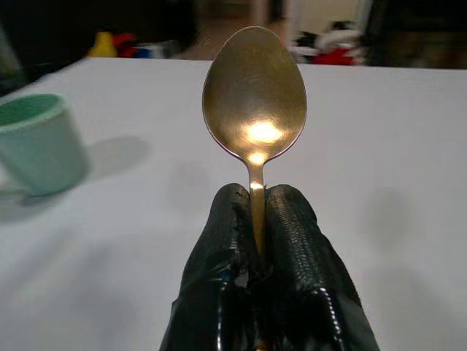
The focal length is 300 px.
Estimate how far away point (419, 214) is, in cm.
24.7
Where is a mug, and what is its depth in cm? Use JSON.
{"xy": [33, 142], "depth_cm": 25.9}
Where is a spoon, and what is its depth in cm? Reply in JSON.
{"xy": [255, 99], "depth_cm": 12.1}
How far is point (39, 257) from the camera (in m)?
0.236
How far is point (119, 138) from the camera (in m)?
0.376
